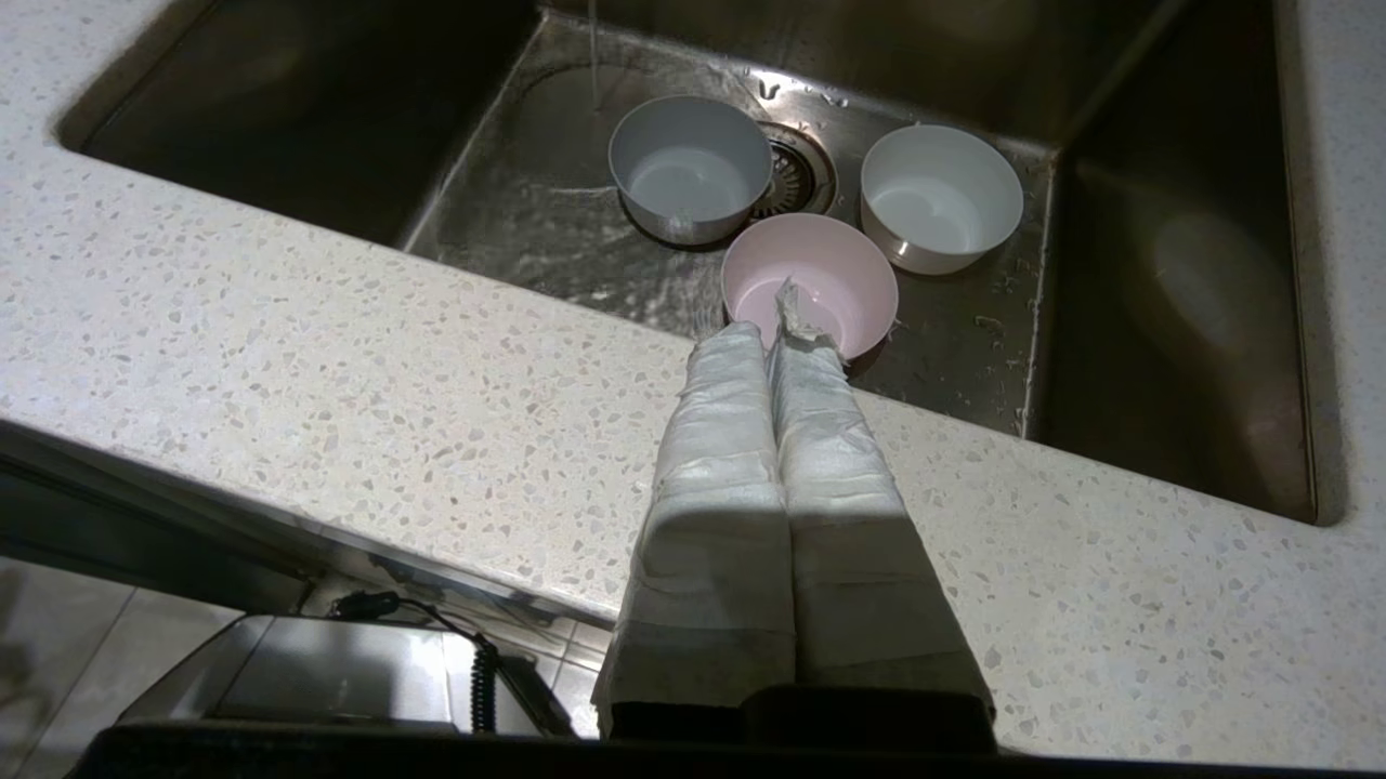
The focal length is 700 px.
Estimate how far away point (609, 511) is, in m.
0.210
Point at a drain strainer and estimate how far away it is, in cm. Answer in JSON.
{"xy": [796, 177], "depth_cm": 58.1}
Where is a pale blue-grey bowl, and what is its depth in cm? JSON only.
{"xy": [691, 166], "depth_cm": 57.0}
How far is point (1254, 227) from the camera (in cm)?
32.6
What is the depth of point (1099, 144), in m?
0.537
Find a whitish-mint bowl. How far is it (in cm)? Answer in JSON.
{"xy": [940, 196], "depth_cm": 56.8}
